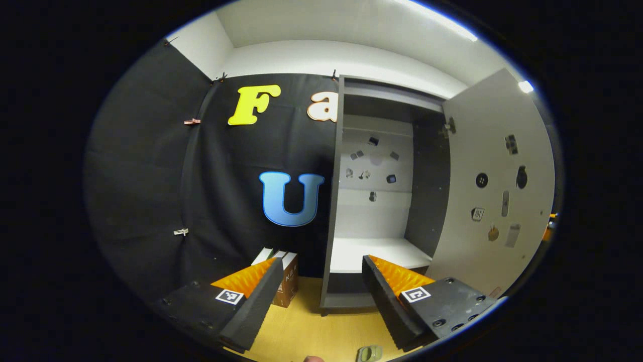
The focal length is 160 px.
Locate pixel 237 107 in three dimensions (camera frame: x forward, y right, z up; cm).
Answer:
(69.7, -45.3, 47.1)

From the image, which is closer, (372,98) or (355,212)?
(372,98)

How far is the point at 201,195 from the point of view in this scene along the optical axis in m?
0.668

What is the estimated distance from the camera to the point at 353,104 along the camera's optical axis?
504mm

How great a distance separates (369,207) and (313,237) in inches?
13.24

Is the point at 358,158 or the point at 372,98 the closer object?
the point at 372,98

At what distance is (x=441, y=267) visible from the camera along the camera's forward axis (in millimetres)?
315

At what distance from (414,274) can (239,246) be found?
869 mm

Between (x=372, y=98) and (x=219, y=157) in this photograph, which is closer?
(x=372, y=98)

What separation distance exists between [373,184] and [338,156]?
1.215ft

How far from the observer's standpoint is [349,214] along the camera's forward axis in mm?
659

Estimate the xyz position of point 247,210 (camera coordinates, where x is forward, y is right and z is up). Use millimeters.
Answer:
(732, -365, -151)

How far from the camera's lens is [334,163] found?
359mm

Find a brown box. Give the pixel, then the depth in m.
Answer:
[287,284], 0.471 m

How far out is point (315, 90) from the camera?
2.483ft

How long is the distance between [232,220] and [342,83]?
32.10 inches

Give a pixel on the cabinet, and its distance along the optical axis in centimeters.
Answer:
[374, 201], 65.7 centimeters

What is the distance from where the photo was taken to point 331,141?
770mm

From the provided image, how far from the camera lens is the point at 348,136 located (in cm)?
68.8
